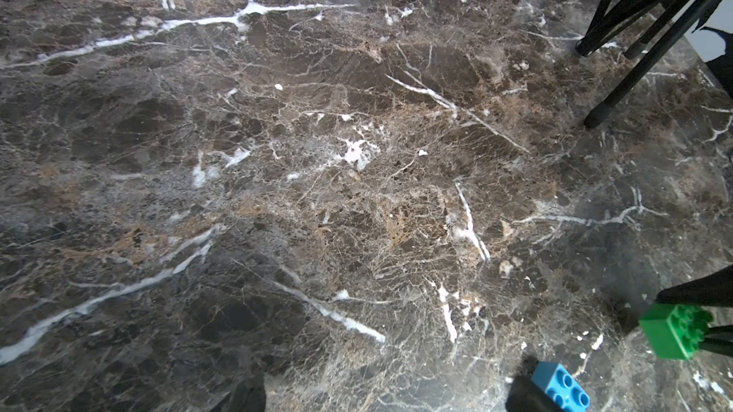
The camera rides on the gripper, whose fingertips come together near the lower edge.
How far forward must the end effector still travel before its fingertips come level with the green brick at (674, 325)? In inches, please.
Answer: 3.9 inches
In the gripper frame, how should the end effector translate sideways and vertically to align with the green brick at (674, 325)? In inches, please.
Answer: 9.2 inches right, 2.7 inches down
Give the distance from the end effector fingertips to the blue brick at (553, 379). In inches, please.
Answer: 6.6 inches
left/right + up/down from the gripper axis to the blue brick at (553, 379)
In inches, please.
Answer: 4.9 inches right, 3.4 inches down
